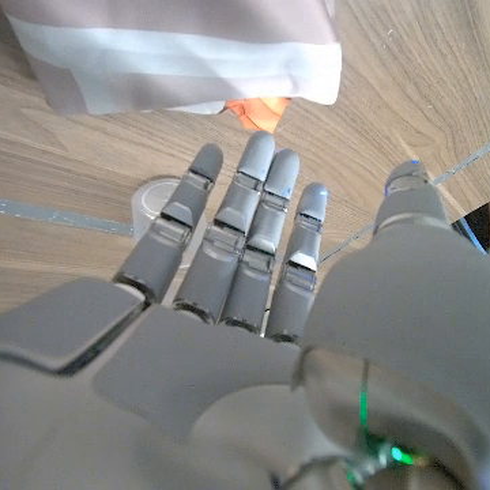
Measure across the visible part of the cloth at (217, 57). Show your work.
True size: about 17.1 cm
Edge pixels: (27, 57), (340, 57)
Apparent size = 340 - 27 = 313 px
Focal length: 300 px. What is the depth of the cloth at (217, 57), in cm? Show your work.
Distance = focal length * true size / apparent size = 300 * 17.1 / 313 = 16.4 cm
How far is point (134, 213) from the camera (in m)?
0.301
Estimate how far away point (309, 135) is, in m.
0.299
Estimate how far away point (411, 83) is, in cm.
28.4
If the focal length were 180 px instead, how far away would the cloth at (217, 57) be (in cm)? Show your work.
Distance = focal length * true size / apparent size = 180 * 17.1 / 313 = 9.8 cm
